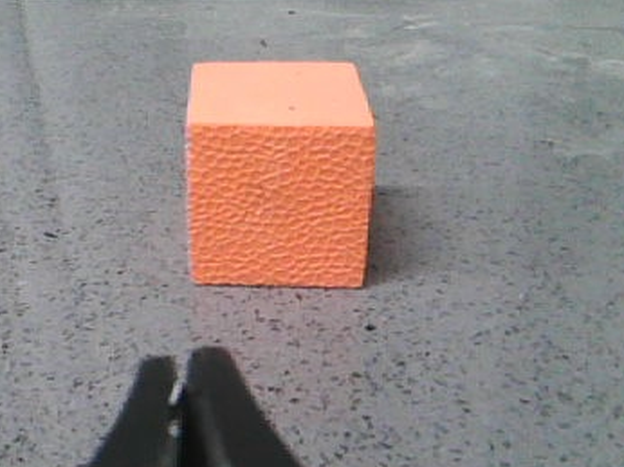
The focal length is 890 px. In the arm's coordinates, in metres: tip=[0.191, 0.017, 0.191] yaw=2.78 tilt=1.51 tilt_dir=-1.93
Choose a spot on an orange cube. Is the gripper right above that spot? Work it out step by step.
Orange cube: pixel (282, 134)
Spot straight below the gripper: below the image
Offset right in the image ~ 0.027 m
Offset up in the image ~ 0.163 m
Image right, in the arm's axes = (cos(yaw), sin(yaw)) = (cos(2.78), sin(2.78)) = (-0.935, 0.354)
Image up, in the arm's axes = (-sin(yaw), cos(yaw)) = (-0.354, -0.935)
Move = offset right * image right + offset up * image up = 0.027 * (-0.935, 0.354) + 0.163 * (-0.354, -0.935) = (-0.083, -0.143) m
New position = tip + move = (0.191, 0.017) + (-0.083, -0.143) = (0.108, -0.126) m
Distance to move = sqrt((-0.083)**2 + (-0.143)**2) = 0.165 m
Lined up (within 0.02 m)? 0.165 >= 0.02, so no
